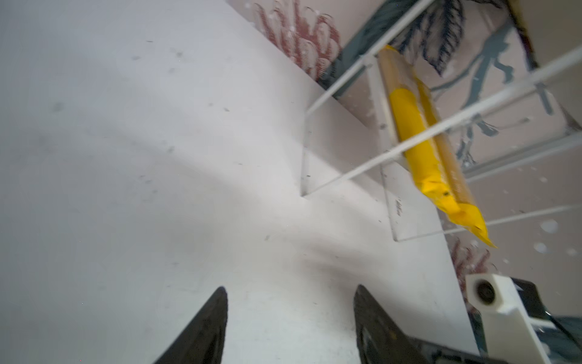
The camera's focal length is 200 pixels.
> Which is the more distant of the spot at pixel (163, 237) and the spot at pixel (277, 42)? Use a full sentence.
Between the spot at pixel (163, 237) and the spot at pixel (277, 42), the one lying at greater depth is the spot at pixel (277, 42).
> Hey, which is nearer the camera, the spot at pixel (189, 338) or the spot at pixel (439, 30)? Use a full sentence.
Of the spot at pixel (189, 338) and the spot at pixel (439, 30), nearest the camera position is the spot at pixel (189, 338).
> Estimate how far from the lens the spot at pixel (432, 290) is. A rough figure will do. Use a full sentence.
The camera depth at the spot at pixel (432, 290) is 50 cm.
